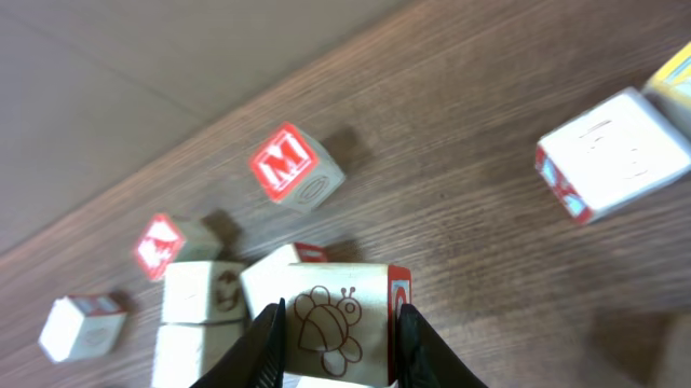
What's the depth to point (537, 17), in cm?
Estimated at 16.6 cm.
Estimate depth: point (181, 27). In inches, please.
Approximately 7.0 in.
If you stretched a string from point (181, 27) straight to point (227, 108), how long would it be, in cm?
Approximately 6.9 cm.
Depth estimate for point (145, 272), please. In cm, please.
24.4 cm from the camera.
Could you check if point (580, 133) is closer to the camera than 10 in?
yes
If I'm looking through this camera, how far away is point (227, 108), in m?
0.241 m or so.
